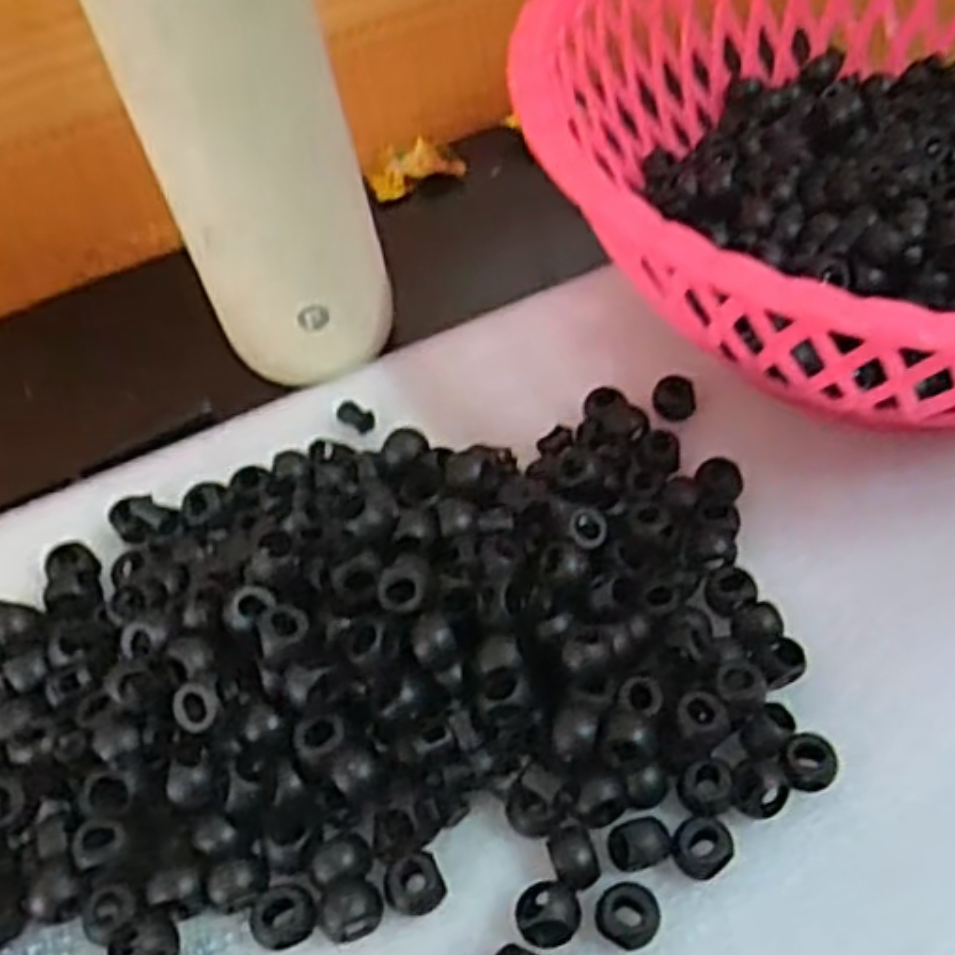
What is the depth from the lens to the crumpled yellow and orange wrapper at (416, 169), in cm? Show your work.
Edge pixels: (368, 187), (455, 153)
True size parallel to the image plane ≈ 4.6 cm
Size in pixels = √((455 − 368)² + (187 − 153)²) = 93 px
Focal length ≈ 1070 px
Distance from the camera = focal length × true size ÷ size in pixels = 1070 × 4.6 ÷ 93 = 52.9 cm
